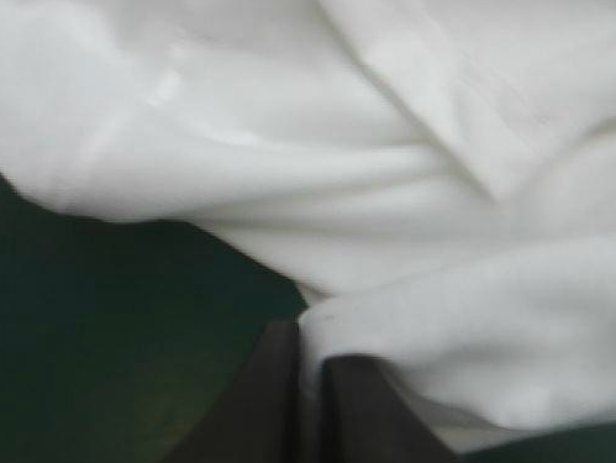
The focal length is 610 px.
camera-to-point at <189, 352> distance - 7.4 inches
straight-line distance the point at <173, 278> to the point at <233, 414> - 4.4 inches
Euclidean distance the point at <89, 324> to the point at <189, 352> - 1.4 inches
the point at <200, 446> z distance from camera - 3.0 inches
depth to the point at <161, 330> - 7.5 inches
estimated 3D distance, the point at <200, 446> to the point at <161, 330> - 4.6 inches
